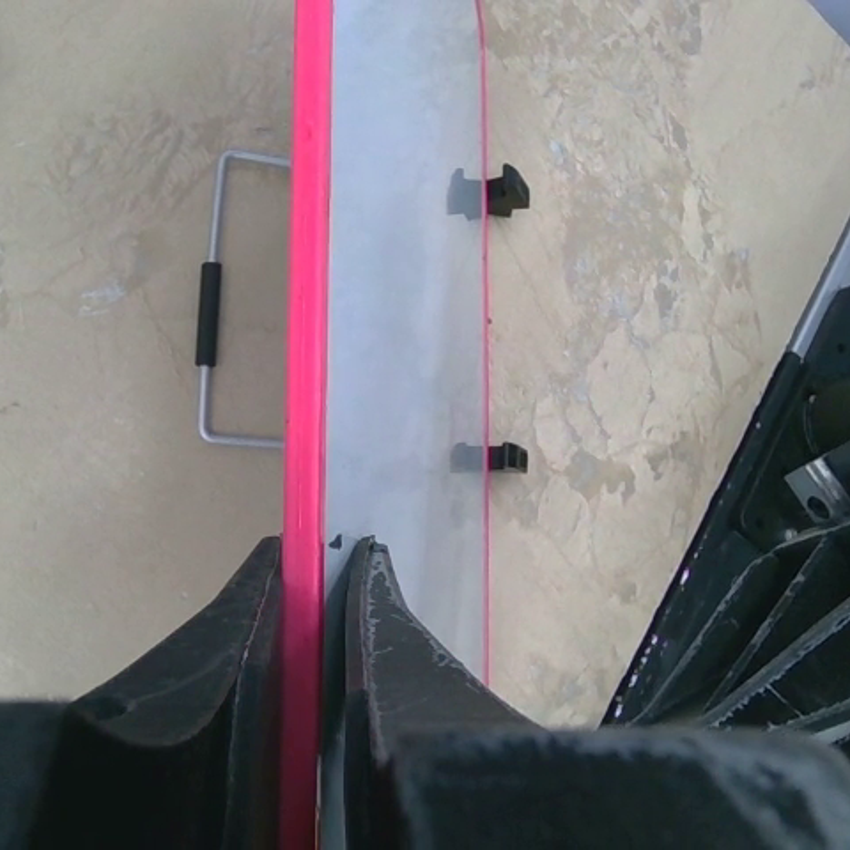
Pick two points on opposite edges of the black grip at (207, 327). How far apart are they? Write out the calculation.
Real size ≈ 5.2 cm
Endpoints: (205, 366), (212, 263)
Size in pixels = √((212 − 205)² + (366 − 263)²) = 103 px
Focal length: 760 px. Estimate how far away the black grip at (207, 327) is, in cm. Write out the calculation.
Distance = focal length × real size ÷ size in pixels = 760 × 5.2 ÷ 103 = 38.4 cm
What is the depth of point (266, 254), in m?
0.397
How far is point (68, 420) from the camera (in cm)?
35.8
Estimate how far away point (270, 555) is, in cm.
12.9
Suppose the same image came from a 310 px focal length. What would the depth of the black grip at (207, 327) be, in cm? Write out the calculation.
Distance = focal length × real size ÷ size in pixels = 310 × 5.2 ÷ 103 = 15.7 cm
